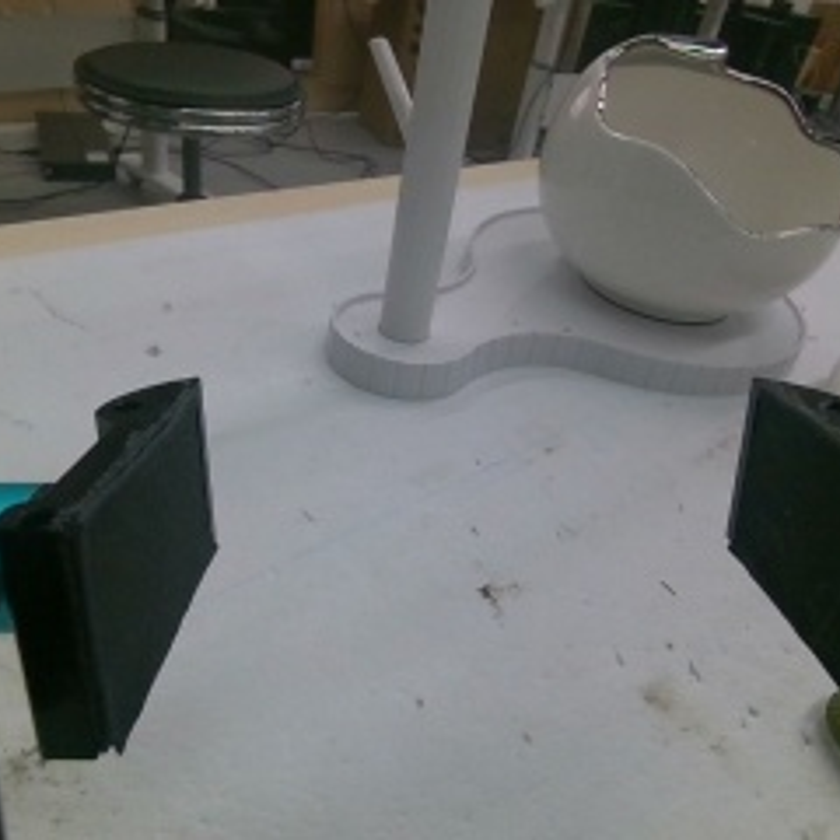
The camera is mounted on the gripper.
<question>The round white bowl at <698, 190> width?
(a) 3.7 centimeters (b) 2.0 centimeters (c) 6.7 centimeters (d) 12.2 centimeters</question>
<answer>(d)</answer>
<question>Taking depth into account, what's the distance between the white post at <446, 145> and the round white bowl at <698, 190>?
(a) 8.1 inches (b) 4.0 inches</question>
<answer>(b)</answer>
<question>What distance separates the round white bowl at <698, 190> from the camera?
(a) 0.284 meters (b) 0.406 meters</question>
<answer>(a)</answer>
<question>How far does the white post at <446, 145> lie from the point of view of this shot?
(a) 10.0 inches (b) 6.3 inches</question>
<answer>(a)</answer>
